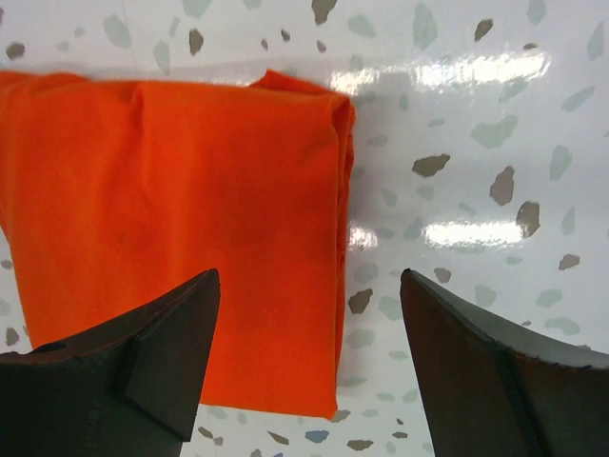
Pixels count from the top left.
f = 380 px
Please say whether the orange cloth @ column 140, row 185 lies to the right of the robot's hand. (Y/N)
N
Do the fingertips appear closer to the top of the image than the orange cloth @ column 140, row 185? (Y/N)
N
